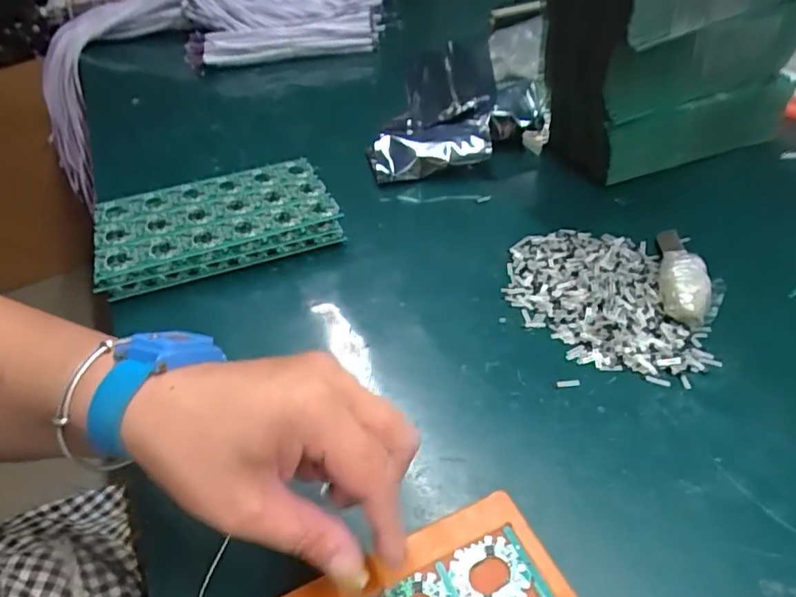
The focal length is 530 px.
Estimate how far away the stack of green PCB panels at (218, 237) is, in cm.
47.6
